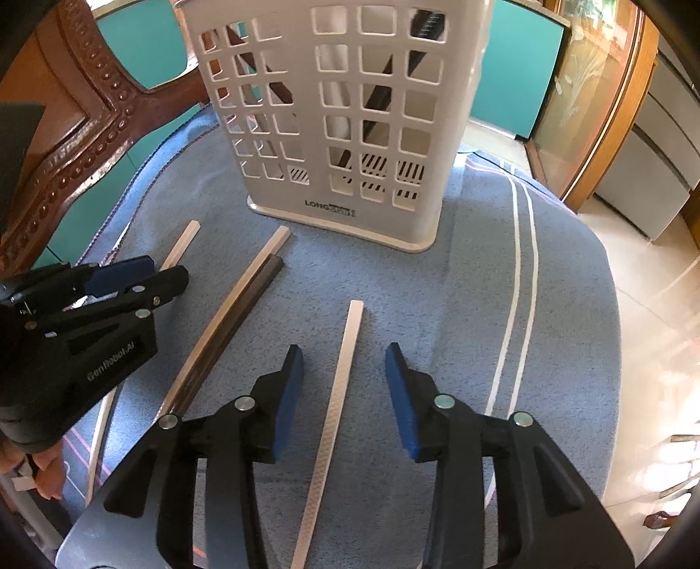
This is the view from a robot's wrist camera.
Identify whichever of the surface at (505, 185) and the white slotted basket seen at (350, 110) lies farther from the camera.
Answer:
The more distant is the surface at (505, 185).
